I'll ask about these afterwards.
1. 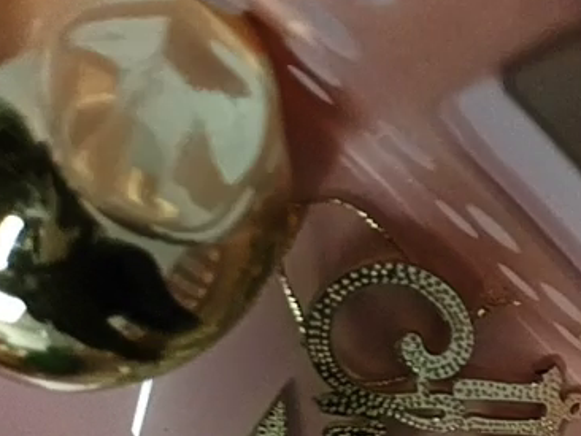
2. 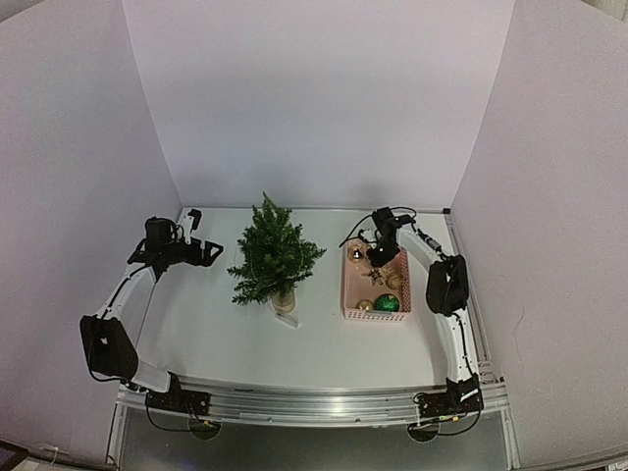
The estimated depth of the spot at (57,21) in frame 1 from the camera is 6 cm.
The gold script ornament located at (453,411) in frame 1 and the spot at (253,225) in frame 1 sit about 6 cm from each other.
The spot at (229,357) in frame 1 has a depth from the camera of 10 cm.
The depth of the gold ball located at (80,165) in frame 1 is 6 cm.
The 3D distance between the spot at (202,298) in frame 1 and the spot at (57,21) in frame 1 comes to 4 cm.
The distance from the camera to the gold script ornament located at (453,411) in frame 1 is 10 cm.
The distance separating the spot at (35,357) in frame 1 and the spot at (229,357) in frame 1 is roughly 5 cm.
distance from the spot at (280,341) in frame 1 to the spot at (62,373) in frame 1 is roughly 5 cm
